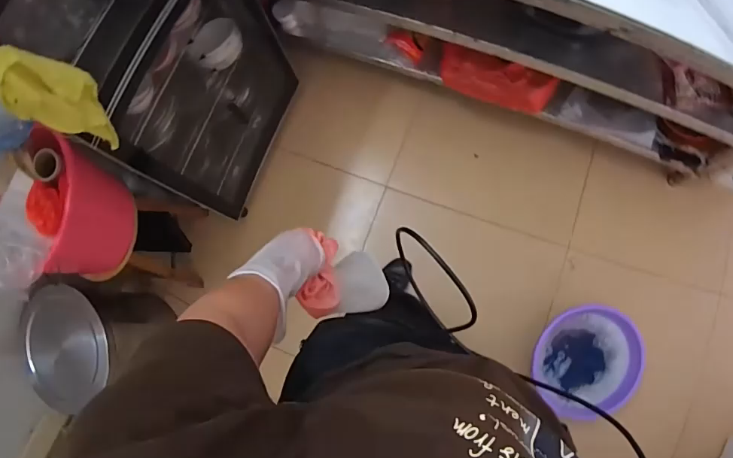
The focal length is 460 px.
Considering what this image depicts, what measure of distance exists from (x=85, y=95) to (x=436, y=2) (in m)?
0.83

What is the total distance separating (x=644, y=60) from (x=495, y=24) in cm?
39.2

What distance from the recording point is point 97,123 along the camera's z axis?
2.147 feet

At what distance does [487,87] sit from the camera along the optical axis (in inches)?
47.96

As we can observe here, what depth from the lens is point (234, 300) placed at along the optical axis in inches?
15.98

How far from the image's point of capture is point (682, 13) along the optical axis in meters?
0.62

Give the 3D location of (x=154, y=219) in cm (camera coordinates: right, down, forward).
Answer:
(-64.4, -1.1, 129.1)

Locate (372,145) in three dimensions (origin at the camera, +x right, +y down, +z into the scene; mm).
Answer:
(19, -269, 1481)

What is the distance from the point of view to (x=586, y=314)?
1.23 meters

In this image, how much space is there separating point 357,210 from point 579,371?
2.784 ft

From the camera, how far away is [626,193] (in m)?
1.31

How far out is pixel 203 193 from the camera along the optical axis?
129.3 cm

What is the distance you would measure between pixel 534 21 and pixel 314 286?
79.8 centimetres

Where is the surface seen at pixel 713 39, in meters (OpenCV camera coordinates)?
(0.615, -0.335, 0.604)

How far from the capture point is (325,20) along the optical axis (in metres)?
1.32

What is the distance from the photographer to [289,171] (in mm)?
1520
